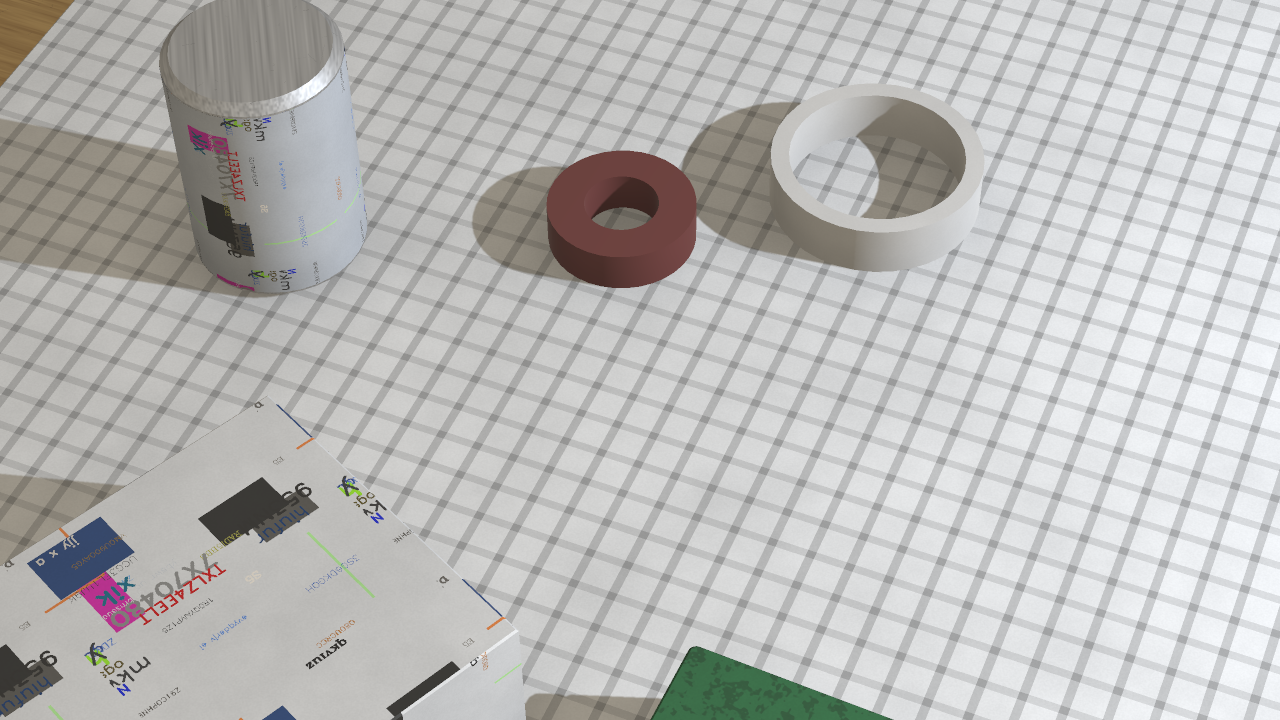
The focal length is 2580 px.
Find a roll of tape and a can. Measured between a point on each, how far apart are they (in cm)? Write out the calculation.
Roll of tape: pixel (869, 234), depth: about 107.9 cm
Can: pixel (265, 142), depth: about 102.0 cm
Difference across the image: about 24.7 cm
Depth difference = 107.9 - 102.0 = 5.9 cm
Total distance = sqrt(difference across the image^2 + depth difference^2) = sqrt(24.7^2 + 5.9^2) = 25.4 cm
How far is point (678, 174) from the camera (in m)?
1.11
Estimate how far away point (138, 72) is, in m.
1.18
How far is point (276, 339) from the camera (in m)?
1.07
